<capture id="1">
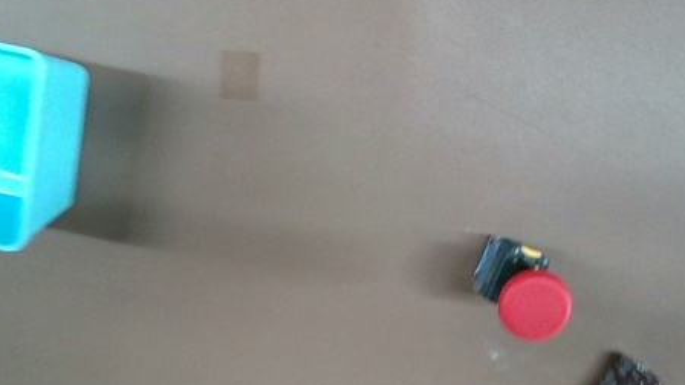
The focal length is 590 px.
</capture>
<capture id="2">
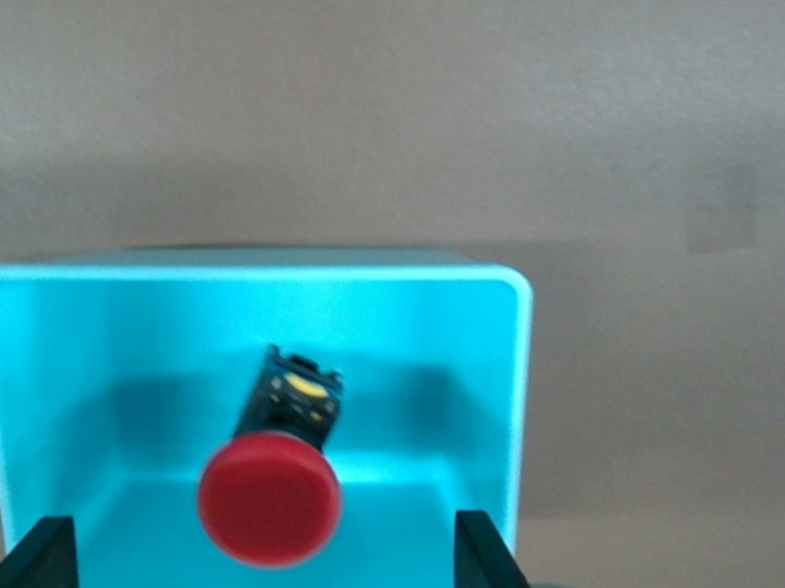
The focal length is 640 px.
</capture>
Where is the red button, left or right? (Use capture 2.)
left
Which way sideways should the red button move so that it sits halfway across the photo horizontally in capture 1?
left
